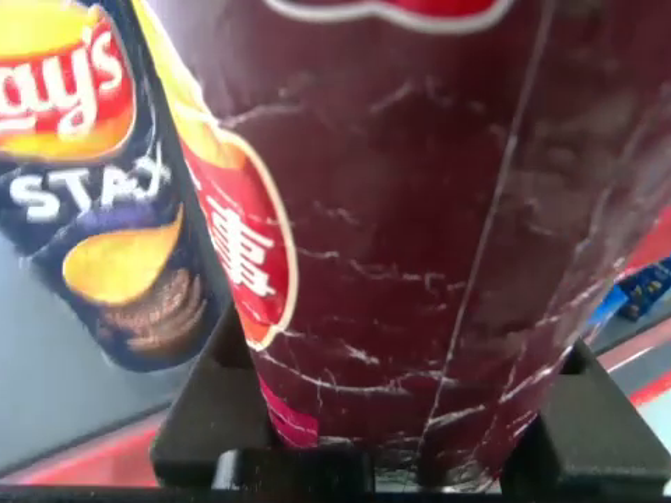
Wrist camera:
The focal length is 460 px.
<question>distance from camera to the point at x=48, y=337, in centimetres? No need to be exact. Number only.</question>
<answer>24</answer>
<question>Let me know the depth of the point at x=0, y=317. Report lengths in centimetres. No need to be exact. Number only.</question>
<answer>25</answer>
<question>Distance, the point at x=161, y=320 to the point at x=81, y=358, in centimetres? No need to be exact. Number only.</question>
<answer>6</answer>
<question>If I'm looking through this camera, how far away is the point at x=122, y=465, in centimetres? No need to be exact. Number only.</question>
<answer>22</answer>
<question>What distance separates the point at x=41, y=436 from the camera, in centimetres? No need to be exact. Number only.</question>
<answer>21</answer>
